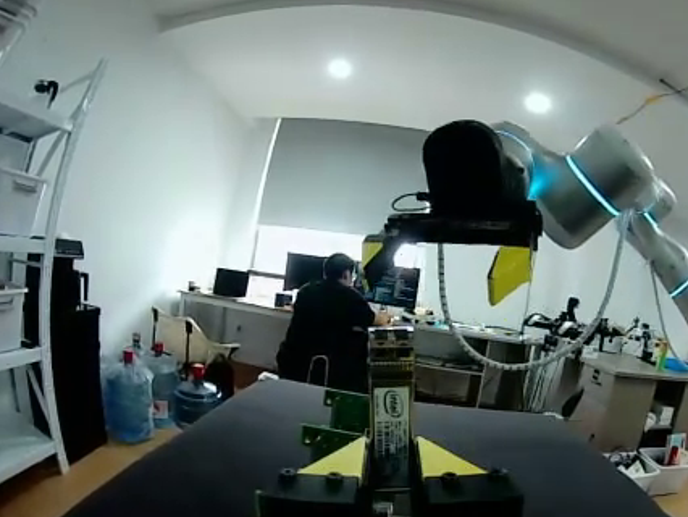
distance camera the spot at <356, 214>
Measure in centimeters. Number only. Answer: 314.3
The spot at <228, 414> is how far from the camera (centimeters)? Number only. Answer: 49.2
Tell me which of the spot at <394, 395> and the spot at <465, 110> is more distant from the lens. Answer: spot at <465, 110>
